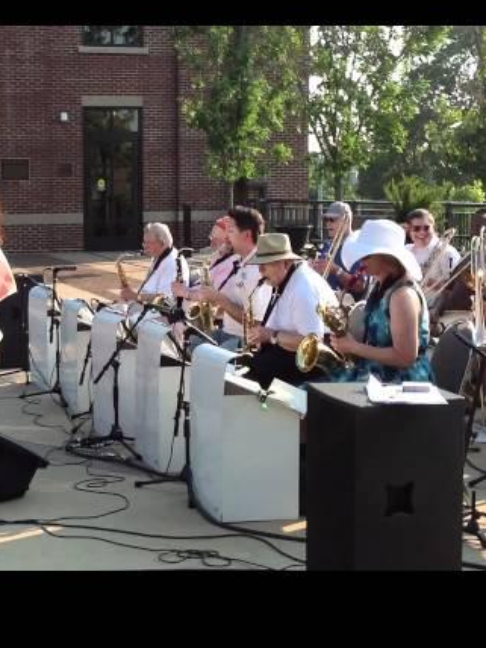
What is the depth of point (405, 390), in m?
4.58
